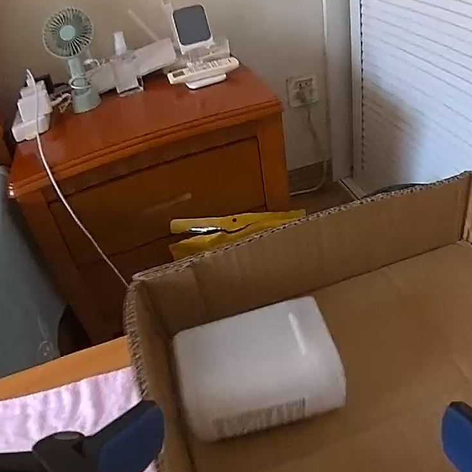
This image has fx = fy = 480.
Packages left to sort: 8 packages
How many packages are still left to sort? 8 packages
Depth reading at the object at column 257, row 370 in metres? Leave out the unit. 0.241
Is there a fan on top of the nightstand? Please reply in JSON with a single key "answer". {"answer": "yes"}
Would the object at column 257, row 370 make it through a 0.04 meters-wide passage? Reply YES or NO. NO
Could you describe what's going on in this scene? An open cardboard box holding a white, rounded package sits in front of a reddish-brown wooden nightstand. On the nightstand are a small green fan, a white remote control and some other small items. Two dark blue gripper tips show at the bottom edges of the picture.
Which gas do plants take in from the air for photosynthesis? Carbon dioxide
